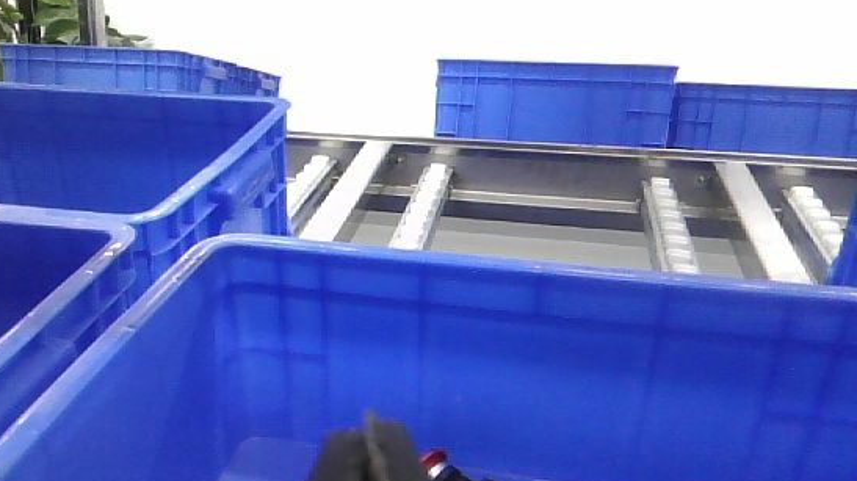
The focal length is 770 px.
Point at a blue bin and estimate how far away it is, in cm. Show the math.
Pixel: (597, 104)
Edges: (438, 97), (671, 107)
Size in the image = sqrt((671 - 438)**2 + (107 - 97)**2) = 233 px
True size ~ 41.5 cm
Distance = focal length * true size / size in the image = 770 * 41.5 / 233 = 137.1 cm
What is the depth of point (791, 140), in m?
1.615
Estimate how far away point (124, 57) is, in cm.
160.7
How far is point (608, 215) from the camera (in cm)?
106.8
